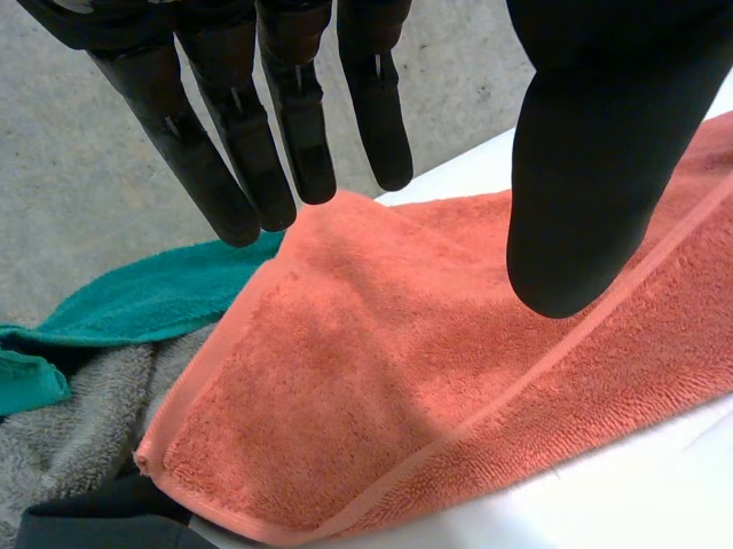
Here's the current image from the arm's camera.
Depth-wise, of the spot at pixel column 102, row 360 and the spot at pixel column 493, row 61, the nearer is the spot at pixel column 102, row 360.
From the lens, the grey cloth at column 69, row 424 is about 0.206 m away.
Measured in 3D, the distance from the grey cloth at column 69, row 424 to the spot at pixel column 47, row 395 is 0.021 m.
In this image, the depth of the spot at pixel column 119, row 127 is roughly 0.545 m.
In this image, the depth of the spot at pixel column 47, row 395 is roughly 0.214 m.
